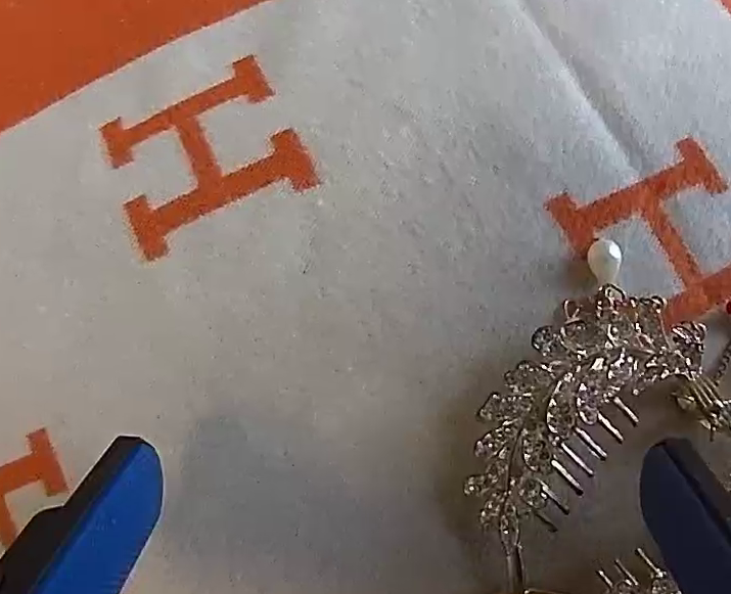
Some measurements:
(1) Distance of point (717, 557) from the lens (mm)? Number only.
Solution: 77
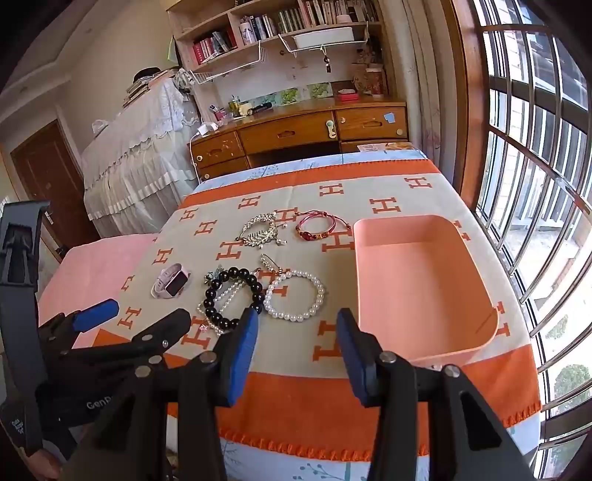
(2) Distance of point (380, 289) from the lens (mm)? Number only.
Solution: 238
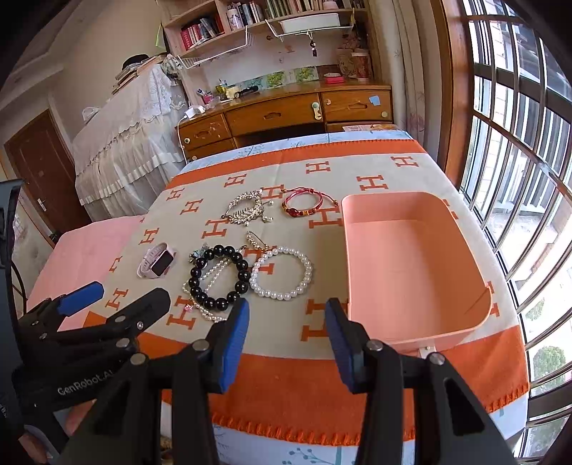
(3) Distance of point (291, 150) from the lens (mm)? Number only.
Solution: 479
